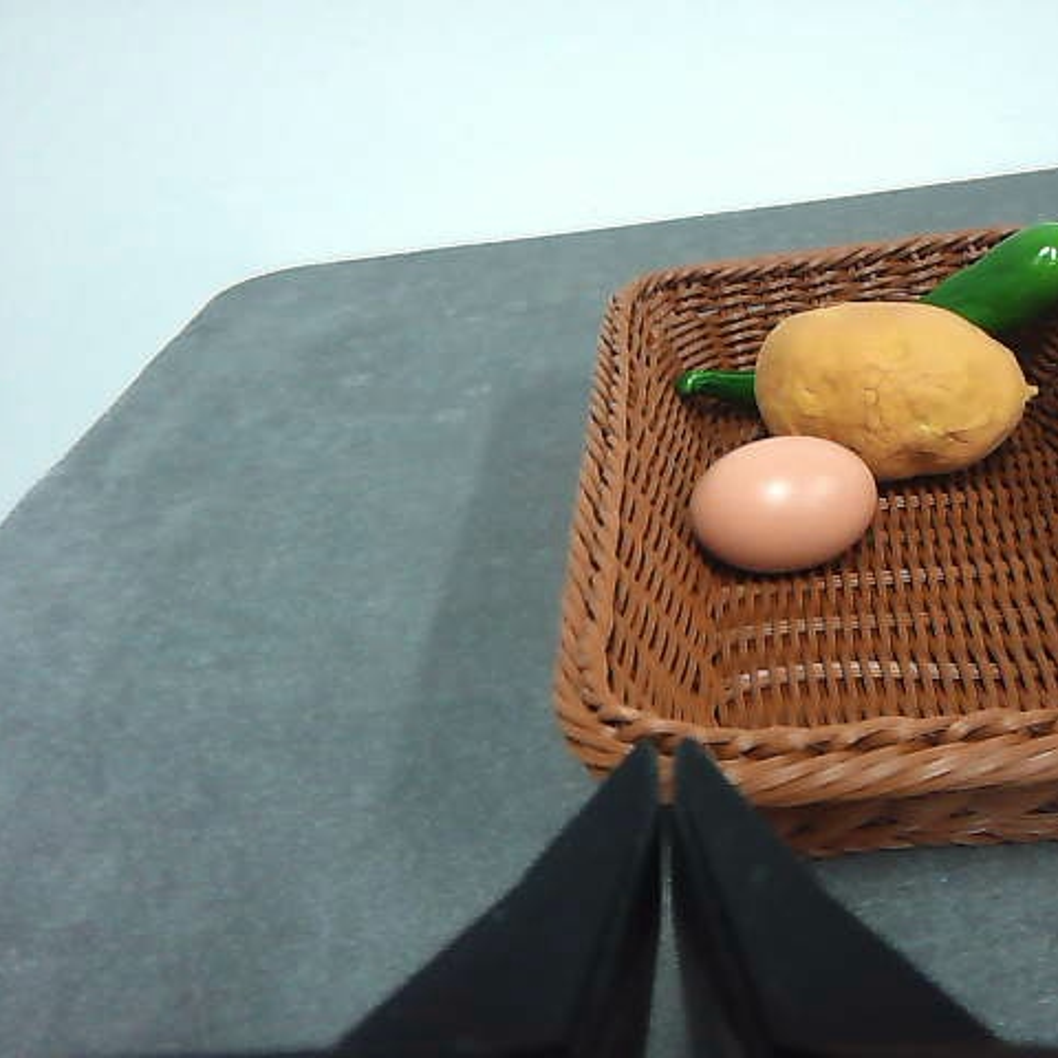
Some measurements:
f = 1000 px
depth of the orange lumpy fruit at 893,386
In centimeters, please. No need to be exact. The camera is 33 cm from the orange lumpy fruit at 893,386.
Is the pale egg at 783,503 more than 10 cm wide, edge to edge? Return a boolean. False
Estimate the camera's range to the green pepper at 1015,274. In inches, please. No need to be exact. Approximately 15 in.
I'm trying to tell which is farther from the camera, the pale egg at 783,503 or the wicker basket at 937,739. The pale egg is further.
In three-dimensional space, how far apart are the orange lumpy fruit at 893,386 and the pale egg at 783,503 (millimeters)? My estimate is 60 mm.
